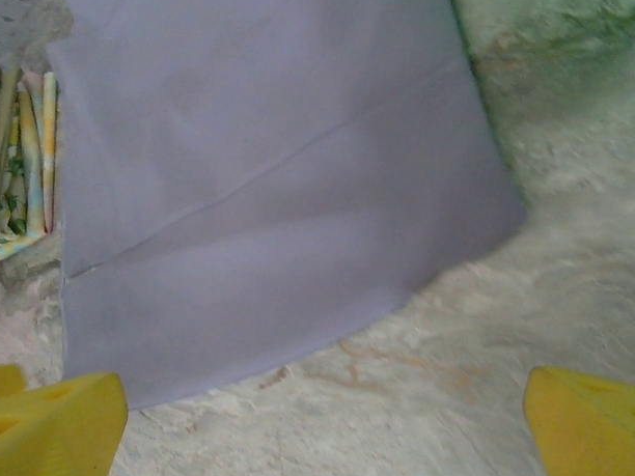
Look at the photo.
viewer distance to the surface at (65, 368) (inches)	15
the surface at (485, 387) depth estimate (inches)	6
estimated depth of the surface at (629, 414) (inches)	3
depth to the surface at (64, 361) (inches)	15
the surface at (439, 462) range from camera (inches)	6
